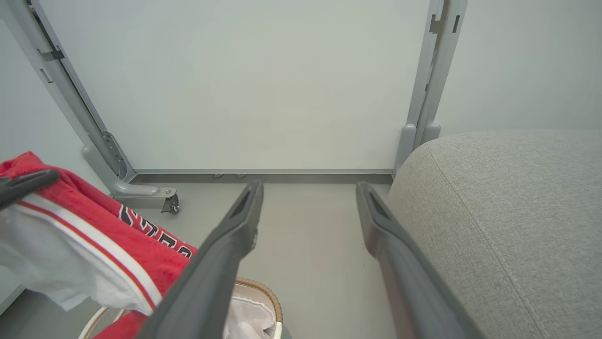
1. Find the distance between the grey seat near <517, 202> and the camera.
The camera is 9.9 in from the grey seat near <517, 202>.
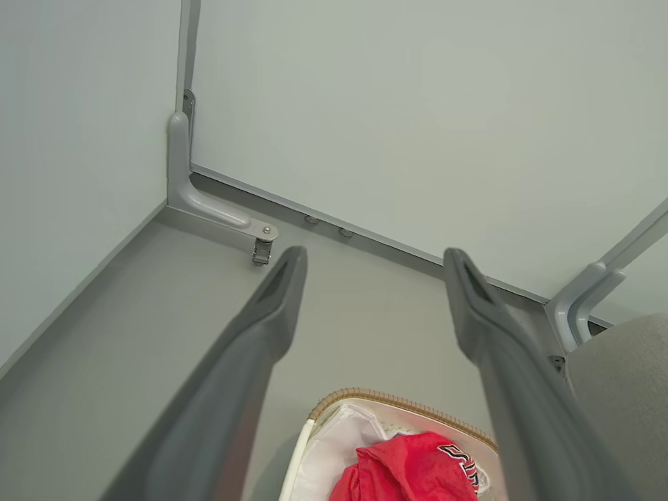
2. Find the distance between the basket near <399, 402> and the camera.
The camera is 17.1 in from the basket near <399, 402>.
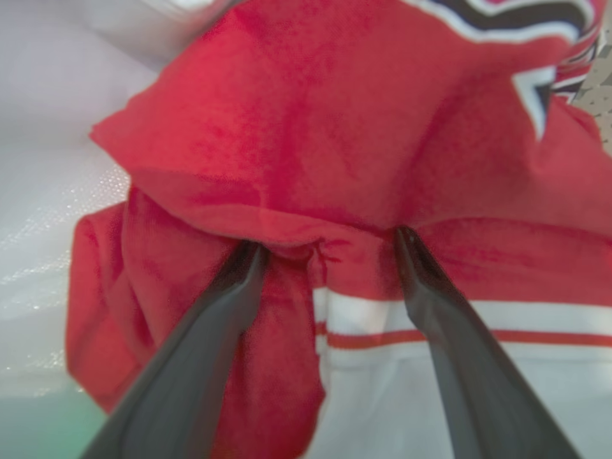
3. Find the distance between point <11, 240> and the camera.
The camera is 3.9 in from point <11, 240>.
